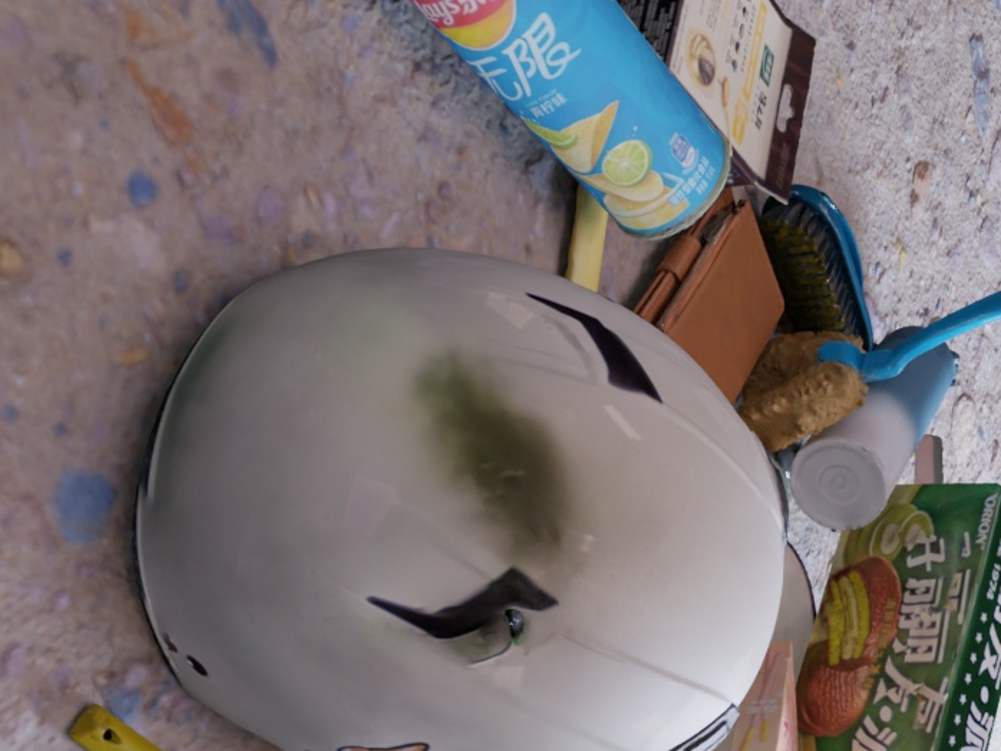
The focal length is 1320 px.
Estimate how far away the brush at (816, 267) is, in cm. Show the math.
Edges: (768, 197), (871, 348)
Real size parallel to the image plane ≈ 11.8 cm
Size in the image = √((871 − 768)² + (348 − 197)²) = 183 px
Depth = focal length × real size / size in the image = 1320 × 11.8 / 183 = 85.1 cm
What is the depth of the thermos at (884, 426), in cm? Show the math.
Edges: (796, 504), (957, 356)
Real size parallel to the image plane ≈ 14.9 cm
Size in the image = √((957 − 796)² + (504 − 356)²) = 219 px
Depth = focal length × real size / size in the image = 1320 × 14.9 / 219 = 89.8 cm
